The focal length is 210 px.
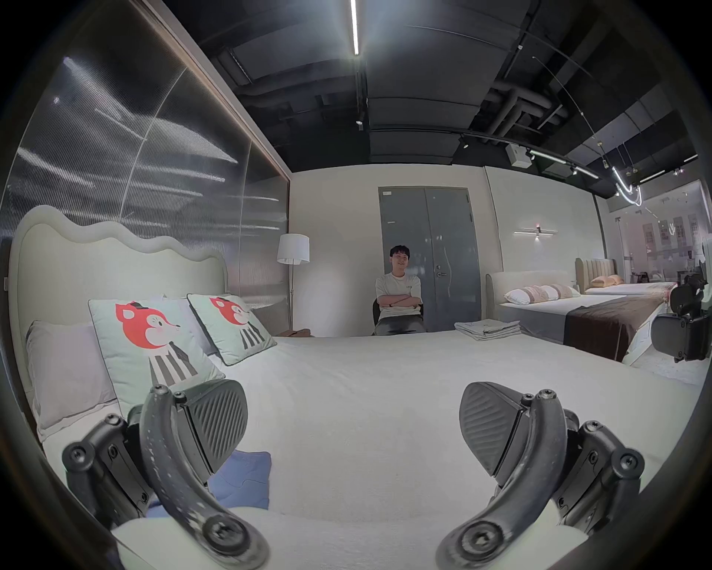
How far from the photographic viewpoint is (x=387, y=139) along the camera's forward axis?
7.791 ft

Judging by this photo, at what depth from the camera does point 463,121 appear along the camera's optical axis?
1.84m

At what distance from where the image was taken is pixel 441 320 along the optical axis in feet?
9.23

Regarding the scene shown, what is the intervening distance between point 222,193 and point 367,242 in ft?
6.37

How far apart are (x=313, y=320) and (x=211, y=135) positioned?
2470 mm

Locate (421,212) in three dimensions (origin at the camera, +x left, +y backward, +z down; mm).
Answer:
(-942, -2872, -1045)

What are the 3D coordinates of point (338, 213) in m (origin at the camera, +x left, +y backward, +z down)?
(0.261, -2.930, -1.024)

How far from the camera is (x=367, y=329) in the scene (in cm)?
281.7

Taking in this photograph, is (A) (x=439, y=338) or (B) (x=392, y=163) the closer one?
(A) (x=439, y=338)

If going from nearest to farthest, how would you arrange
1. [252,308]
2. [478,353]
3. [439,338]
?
[478,353] → [439,338] → [252,308]

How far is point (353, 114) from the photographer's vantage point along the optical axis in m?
2.75

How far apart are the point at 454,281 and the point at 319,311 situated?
196.4 centimetres

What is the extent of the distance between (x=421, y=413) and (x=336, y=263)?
257.0cm

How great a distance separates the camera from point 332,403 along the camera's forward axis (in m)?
0.50

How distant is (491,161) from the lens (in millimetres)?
2829

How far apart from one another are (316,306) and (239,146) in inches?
85.93

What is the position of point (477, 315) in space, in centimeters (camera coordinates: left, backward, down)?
(-179.9, -278.8, 45.8)

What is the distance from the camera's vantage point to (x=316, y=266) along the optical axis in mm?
2886

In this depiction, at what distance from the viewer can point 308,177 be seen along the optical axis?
2.99m

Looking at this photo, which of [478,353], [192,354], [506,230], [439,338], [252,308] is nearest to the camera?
[192,354]

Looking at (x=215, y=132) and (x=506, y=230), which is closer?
(x=215, y=132)

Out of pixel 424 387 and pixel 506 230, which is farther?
pixel 506 230

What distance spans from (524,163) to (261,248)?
14.865 ft
